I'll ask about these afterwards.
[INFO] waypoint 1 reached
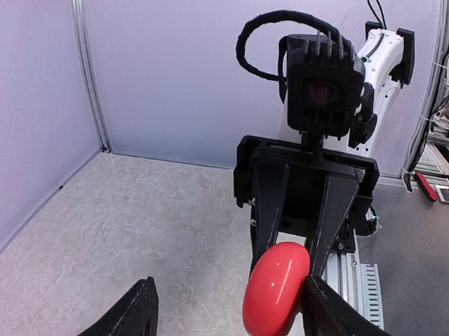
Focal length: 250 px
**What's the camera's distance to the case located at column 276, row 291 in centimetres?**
Looks like 8.5 centimetres.

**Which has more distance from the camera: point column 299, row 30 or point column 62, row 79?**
Point column 62, row 79 is further.

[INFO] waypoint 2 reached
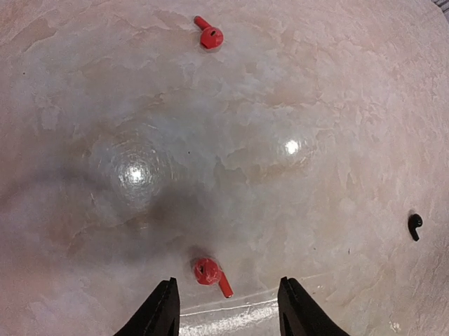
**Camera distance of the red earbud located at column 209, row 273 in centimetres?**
Roughly 13.6 centimetres from the viewpoint.

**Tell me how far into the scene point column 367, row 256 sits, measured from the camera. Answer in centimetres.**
18.4 centimetres, roughly.

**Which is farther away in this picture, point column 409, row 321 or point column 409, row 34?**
Probably point column 409, row 34.

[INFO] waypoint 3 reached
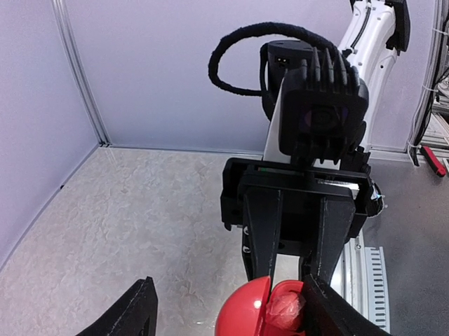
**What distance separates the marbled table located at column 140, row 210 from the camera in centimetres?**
Estimated at 54.3 centimetres.

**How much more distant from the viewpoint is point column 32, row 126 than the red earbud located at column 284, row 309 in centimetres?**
Just about 46.4 centimetres.

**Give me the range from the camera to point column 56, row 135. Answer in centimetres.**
64.0 centimetres or so.

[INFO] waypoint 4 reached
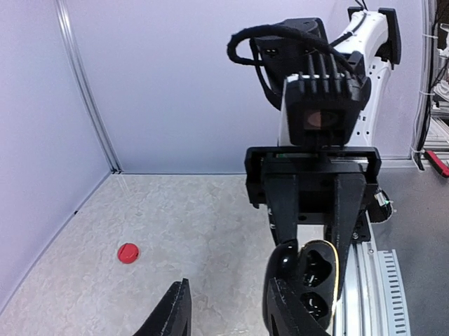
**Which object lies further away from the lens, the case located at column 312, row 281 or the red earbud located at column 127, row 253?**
Looks like the red earbud.

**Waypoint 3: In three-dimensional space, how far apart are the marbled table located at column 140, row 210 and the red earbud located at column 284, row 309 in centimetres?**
Close to 50.9 centimetres.

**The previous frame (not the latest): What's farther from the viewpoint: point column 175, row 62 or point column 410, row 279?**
Point column 175, row 62 is the more distant one.

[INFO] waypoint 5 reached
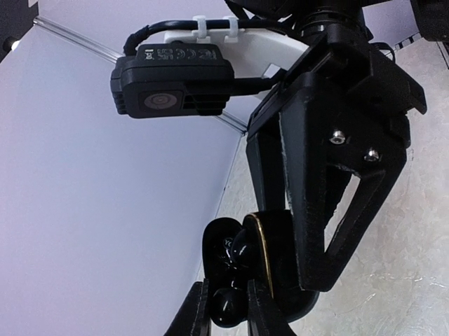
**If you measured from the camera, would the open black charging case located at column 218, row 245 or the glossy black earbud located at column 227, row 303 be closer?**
The glossy black earbud is the nearer one.

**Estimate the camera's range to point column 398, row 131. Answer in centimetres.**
It's roughly 9.6 centimetres from the lens.

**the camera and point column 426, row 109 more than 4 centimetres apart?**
yes

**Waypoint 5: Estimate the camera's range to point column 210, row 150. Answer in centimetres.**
Point column 210, row 150 sits about 87.6 centimetres away.

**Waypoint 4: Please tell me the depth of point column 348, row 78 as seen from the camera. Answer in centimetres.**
Its depth is about 9.2 centimetres.

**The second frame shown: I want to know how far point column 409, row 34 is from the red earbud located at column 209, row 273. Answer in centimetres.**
Straight line: 40.8 centimetres.

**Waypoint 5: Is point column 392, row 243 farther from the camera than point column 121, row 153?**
no

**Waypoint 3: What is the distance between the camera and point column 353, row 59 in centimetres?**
25.3 centimetres.

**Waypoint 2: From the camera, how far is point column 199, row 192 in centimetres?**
I'd estimate 15.3 centimetres.

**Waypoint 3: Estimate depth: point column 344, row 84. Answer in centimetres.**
Around 8.0 centimetres.

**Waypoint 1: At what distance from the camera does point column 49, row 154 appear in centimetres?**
Roughly 60.9 centimetres from the viewpoint.

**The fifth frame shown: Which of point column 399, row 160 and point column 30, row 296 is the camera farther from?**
Point column 30, row 296 is further.

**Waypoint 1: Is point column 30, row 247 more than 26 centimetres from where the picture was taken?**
yes

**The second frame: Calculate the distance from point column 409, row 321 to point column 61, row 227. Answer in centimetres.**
Best guess: 36.2 centimetres.

